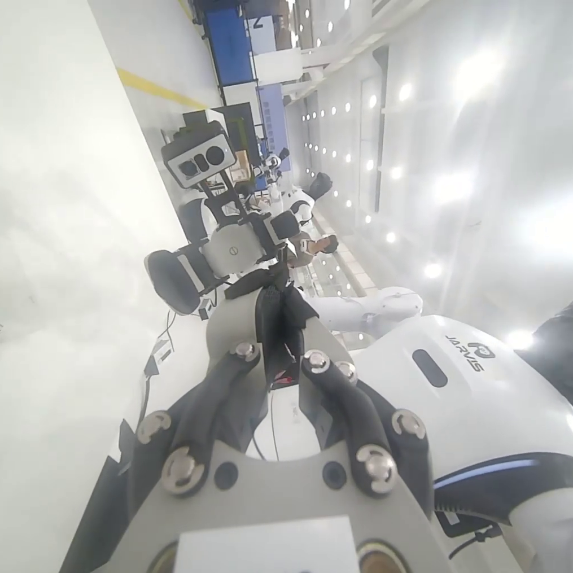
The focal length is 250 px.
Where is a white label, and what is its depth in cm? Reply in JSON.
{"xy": [307, 558], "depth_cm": 4.5}
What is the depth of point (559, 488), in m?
0.30
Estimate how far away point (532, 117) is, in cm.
333.0
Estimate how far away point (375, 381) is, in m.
0.42
